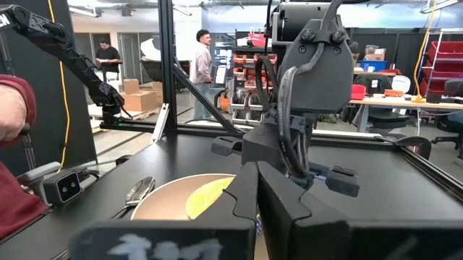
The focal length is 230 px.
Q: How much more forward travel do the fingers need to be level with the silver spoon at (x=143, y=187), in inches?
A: 10.7 inches
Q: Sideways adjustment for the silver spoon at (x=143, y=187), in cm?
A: Left by 17.4 centimeters
